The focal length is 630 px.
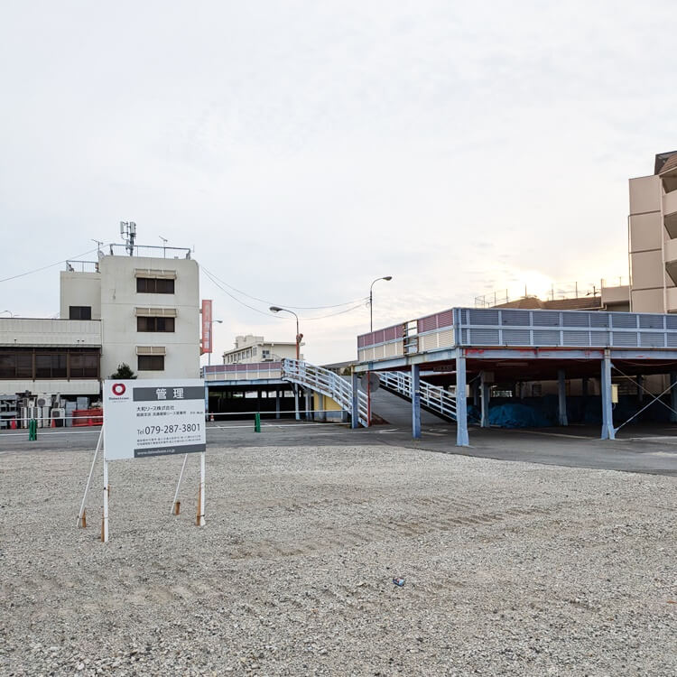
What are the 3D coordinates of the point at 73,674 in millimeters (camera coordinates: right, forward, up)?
(-1810, 4312, -2297)

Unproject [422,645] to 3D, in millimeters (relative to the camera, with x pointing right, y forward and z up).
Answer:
(634, 4738, -2307)

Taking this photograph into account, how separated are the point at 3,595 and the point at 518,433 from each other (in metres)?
23.8

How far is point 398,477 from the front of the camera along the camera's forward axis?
44.8 feet

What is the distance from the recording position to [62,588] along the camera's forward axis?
623 cm

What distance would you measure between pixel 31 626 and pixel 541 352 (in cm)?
2091

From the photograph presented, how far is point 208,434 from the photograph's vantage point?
29.2m

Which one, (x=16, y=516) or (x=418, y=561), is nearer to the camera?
(x=418, y=561)

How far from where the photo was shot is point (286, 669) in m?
4.38

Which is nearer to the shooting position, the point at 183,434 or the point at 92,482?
the point at 183,434

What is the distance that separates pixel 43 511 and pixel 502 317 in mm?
16741

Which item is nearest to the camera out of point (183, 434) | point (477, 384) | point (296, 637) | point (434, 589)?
point (296, 637)

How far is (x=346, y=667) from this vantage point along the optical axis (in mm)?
4398

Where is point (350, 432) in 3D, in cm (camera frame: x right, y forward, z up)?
(55, 2869, -429)

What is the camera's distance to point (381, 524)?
8844 mm

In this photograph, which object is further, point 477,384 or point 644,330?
point 477,384

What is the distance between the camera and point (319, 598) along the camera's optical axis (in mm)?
5824

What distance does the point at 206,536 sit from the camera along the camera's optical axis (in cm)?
832

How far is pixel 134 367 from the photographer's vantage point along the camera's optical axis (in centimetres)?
4875

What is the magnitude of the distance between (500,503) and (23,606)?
7.26m

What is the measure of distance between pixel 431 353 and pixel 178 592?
62.3 ft

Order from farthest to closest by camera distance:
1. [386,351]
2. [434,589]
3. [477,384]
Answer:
[477,384] → [386,351] → [434,589]

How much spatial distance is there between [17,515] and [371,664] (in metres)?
7.70
